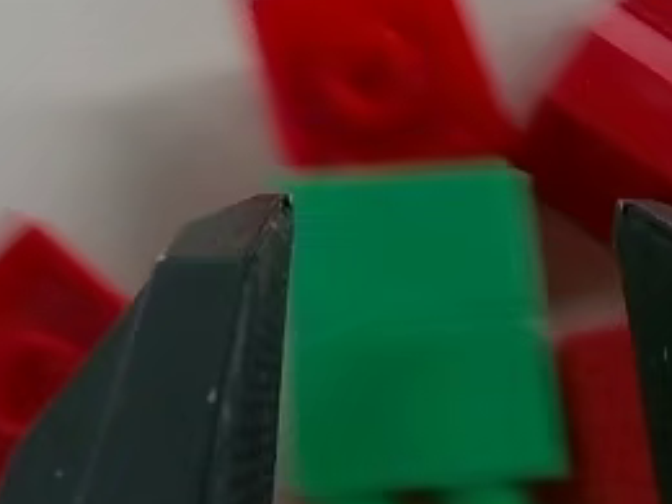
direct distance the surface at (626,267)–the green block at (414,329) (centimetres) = 2.9
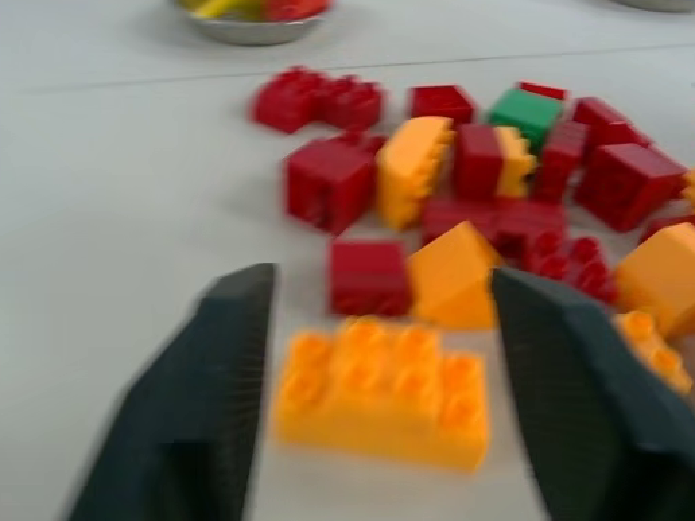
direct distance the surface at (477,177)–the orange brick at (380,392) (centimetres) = 13.0
